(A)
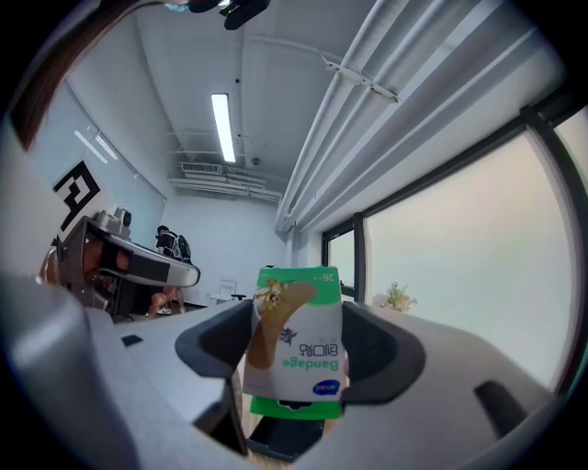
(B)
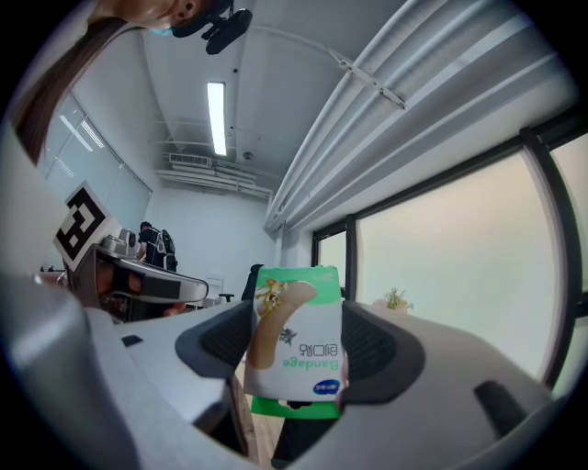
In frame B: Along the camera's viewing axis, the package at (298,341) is 8 centimetres out.
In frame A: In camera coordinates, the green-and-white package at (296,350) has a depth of 8 centimetres.
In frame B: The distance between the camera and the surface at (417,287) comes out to 79 centimetres.
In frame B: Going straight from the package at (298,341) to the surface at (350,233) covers 154 centimetres.
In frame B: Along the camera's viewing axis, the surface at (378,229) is 124 centimetres out.
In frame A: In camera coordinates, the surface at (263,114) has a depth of 174 centimetres.
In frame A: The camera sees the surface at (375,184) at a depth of 97 centimetres.
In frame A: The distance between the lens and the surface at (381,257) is 120 centimetres.
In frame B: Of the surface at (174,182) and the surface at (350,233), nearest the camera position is the surface at (350,233).
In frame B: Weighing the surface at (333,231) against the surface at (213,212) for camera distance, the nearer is the surface at (333,231).
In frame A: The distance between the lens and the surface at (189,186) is 268 centimetres.
